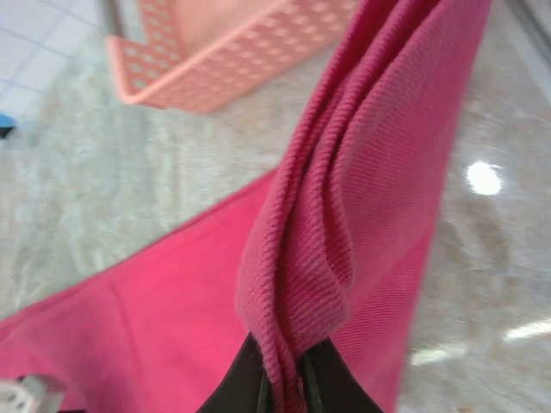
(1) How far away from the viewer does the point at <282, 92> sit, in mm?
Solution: 286 millimeters or so.
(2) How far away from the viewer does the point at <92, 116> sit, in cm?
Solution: Close to 41.4 centimeters.
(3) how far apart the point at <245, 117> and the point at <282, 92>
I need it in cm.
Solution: 4.1 centimeters or so.
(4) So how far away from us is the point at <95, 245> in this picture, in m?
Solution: Its depth is about 0.414 meters.
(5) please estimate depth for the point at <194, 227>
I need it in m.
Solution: Roughly 0.330 meters from the viewpoint.
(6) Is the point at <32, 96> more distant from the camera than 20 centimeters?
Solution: Yes
